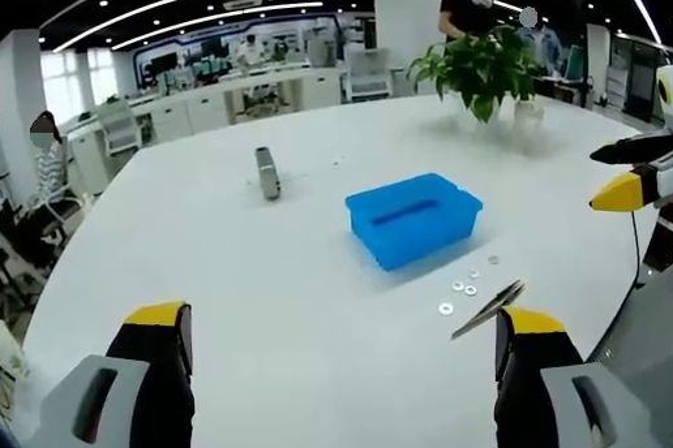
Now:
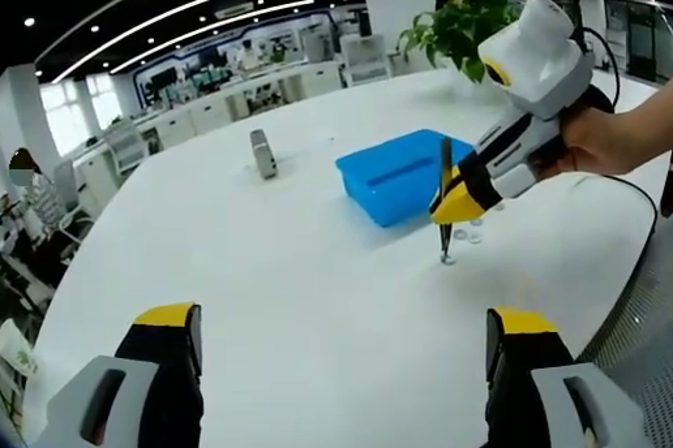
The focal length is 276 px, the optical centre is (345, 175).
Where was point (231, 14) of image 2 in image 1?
[239, 7]
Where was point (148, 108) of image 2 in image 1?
[144, 90]
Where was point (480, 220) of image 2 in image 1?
[476, 272]
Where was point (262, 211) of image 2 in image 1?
[266, 237]
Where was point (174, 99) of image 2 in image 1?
[171, 85]
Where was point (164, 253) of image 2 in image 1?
[164, 267]
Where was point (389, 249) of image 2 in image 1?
[391, 294]
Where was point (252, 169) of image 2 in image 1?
[254, 186]
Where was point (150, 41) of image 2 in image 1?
[156, 22]
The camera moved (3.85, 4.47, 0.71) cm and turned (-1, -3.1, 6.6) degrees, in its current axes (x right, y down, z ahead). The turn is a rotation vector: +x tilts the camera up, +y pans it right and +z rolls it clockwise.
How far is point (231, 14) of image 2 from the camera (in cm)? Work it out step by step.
Match in image 1: (239, 7)
Lens distortion: too large to triangulate
Estimated depth: about 418.1 cm
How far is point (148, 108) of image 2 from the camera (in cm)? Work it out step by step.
Match in image 1: (144, 90)
Lens distortion: too large to triangulate
Estimated depth: about 429.0 cm
